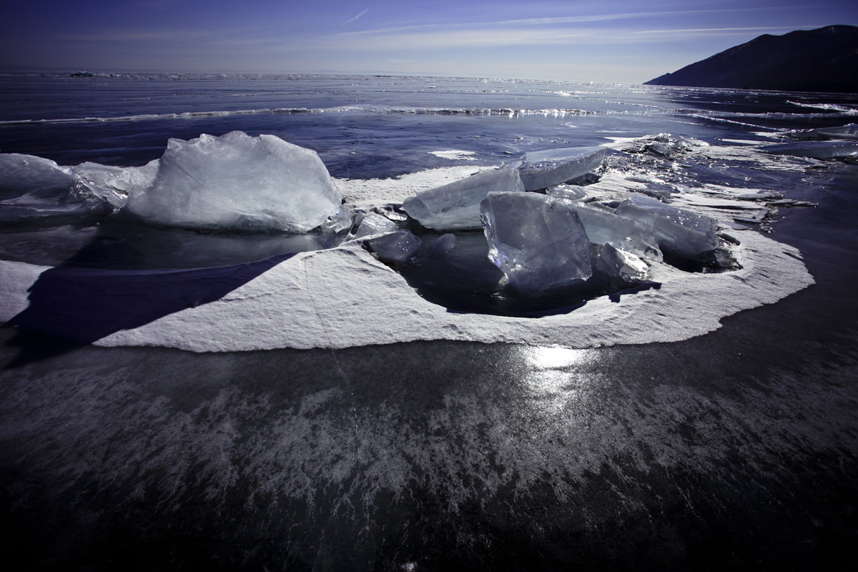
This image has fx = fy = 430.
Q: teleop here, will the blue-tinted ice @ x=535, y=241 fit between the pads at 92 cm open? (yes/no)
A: yes
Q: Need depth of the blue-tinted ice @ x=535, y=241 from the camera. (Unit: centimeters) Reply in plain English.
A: Roughly 178 cm.
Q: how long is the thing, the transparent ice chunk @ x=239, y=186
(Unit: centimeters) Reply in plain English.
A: About 104 cm, I think.
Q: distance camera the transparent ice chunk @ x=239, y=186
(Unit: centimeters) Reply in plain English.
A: Its depth is about 217 cm.
